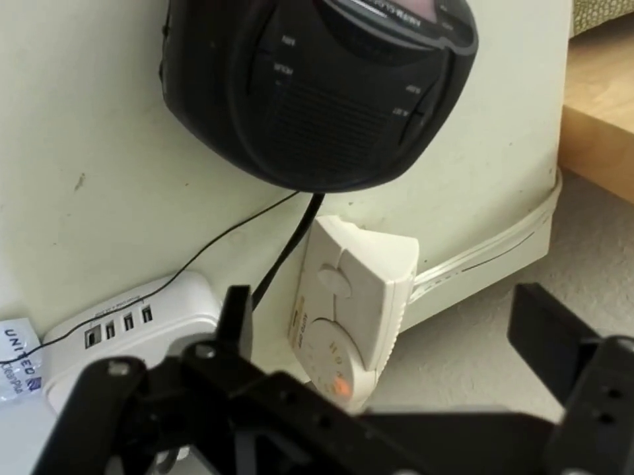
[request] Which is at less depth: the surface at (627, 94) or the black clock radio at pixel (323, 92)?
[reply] The black clock radio at pixel (323, 92).
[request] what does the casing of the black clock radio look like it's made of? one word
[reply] Plastic
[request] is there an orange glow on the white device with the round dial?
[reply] Yes, near the dial.
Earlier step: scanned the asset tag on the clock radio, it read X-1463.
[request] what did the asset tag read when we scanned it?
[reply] The asset tag read X-1463.
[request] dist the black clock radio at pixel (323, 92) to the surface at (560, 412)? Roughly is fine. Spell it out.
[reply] Three hundred six millimetres.
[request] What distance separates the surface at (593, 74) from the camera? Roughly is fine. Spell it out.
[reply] Three hundred seventy-three millimetres.
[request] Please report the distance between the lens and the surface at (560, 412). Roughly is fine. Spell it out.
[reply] Three hundred sixty-five millimetres.
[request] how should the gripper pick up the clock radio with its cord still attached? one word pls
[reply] Gently
